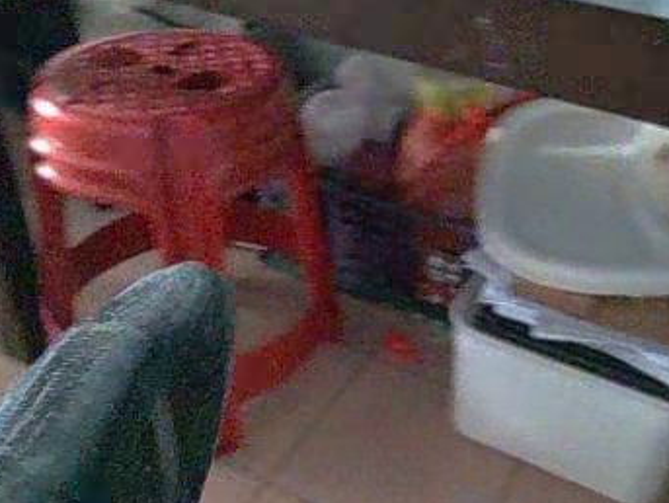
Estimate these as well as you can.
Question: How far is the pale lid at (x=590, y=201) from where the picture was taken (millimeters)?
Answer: approximately 1000 millimeters

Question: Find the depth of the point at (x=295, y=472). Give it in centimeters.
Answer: approximately 101.9 centimeters

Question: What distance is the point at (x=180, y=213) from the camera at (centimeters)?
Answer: approximately 87.7 centimeters

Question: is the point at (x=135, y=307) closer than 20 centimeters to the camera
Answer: yes

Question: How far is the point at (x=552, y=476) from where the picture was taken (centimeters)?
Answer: approximately 99.5 centimeters

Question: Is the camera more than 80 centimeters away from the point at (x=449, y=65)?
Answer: no

